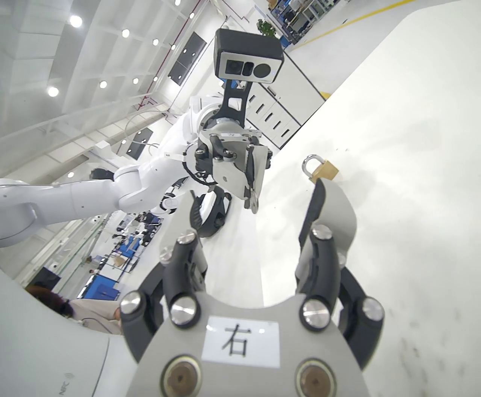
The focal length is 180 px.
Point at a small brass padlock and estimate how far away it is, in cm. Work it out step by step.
Pixel: (326, 170)
Edge pixels: (310, 179), (326, 160)
Size in the image = √((326 − 310)² + (179 − 160)²) = 25 px
Real size ≈ 4.1 cm
Depth = focal length × real size / size in the image = 180 × 4.1 / 25 = 29.5 cm
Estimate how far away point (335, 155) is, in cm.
33.7
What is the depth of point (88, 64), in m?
3.298
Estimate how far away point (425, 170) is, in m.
0.195
